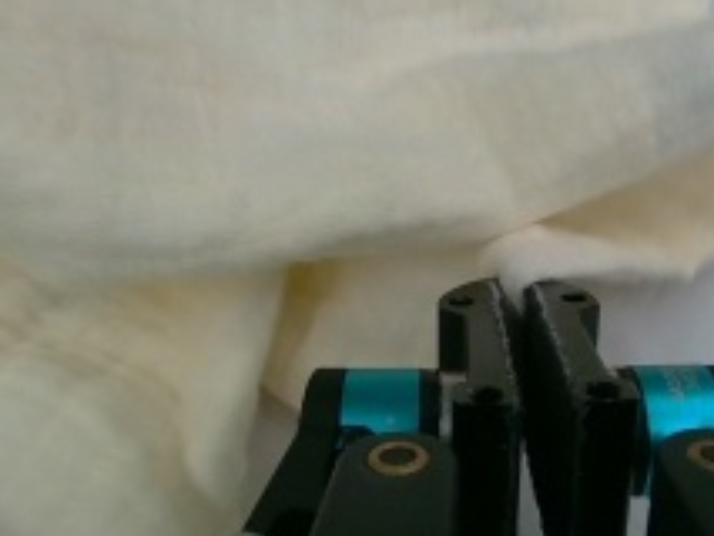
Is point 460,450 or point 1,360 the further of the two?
point 1,360

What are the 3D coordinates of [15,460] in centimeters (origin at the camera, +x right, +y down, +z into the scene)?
(-5.1, 2.9, 11.3)

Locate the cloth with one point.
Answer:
(62,128)

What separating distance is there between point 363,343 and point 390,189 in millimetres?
28

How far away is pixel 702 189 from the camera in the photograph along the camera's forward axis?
0.120m

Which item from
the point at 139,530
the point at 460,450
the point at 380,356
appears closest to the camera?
the point at 460,450

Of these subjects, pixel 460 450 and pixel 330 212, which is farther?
pixel 330 212

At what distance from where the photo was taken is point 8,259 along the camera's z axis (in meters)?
0.135

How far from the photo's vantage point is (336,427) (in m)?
0.082

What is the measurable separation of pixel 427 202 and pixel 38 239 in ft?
0.217

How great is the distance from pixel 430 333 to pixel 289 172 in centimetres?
3.7

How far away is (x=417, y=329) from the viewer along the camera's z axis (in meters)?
0.126

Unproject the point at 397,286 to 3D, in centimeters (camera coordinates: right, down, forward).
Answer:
(0.7, 0.3, 13.0)

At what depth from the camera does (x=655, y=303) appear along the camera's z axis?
4.50 inches

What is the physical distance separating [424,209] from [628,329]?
0.038 metres

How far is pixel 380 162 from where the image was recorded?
0.127 meters

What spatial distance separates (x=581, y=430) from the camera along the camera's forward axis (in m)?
0.074

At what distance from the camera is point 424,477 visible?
0.066m
